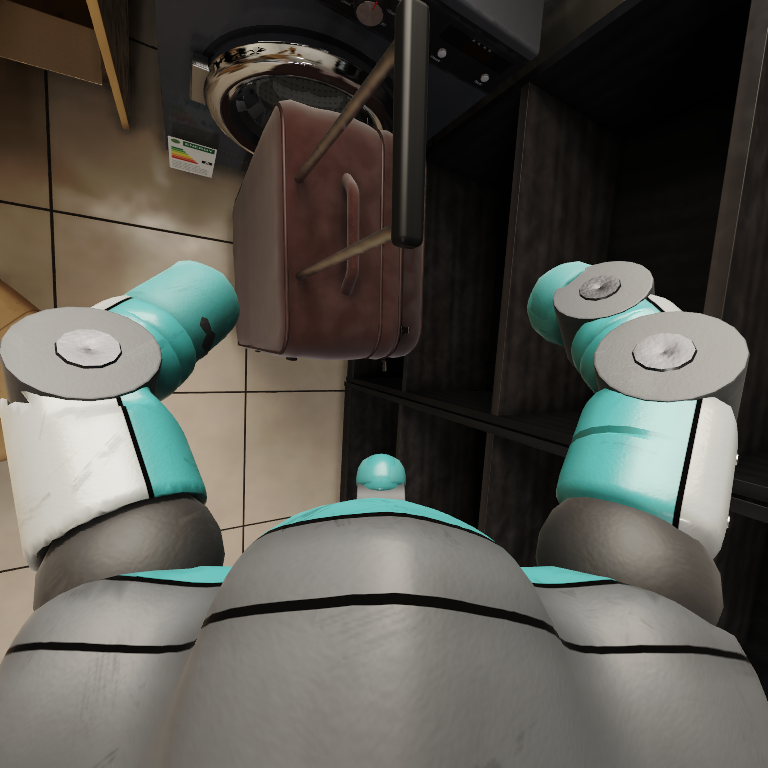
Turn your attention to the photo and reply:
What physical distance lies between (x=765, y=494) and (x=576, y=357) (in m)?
0.52

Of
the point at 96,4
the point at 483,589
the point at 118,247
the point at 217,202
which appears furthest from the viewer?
the point at 217,202

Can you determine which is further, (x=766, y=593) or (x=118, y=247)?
(x=118, y=247)

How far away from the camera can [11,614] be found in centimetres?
102.0

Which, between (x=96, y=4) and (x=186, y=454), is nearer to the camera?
(x=186, y=454)

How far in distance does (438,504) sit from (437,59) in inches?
44.55

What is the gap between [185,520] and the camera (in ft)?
0.18

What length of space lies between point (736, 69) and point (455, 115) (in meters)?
0.50

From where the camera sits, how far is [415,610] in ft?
0.09

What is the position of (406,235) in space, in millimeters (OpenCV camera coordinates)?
(20, -133, 318)

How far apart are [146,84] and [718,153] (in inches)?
56.37

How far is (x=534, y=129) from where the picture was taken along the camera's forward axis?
2.304 feet

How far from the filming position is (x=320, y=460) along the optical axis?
1432mm

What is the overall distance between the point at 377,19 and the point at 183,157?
688 mm

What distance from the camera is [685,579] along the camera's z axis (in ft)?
0.15

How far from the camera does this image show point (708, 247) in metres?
0.70

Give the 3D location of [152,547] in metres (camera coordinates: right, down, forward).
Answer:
(-0.034, 0.024, 0.052)

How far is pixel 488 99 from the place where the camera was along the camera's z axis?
1233 mm

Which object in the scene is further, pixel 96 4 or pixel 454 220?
pixel 454 220

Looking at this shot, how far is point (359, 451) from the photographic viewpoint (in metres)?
1.44

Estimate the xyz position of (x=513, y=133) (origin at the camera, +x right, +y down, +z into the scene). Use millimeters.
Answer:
(307, -595, 845)

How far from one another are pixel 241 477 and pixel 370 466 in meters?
1.27

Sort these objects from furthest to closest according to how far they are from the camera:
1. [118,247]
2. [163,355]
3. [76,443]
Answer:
[118,247] > [163,355] > [76,443]
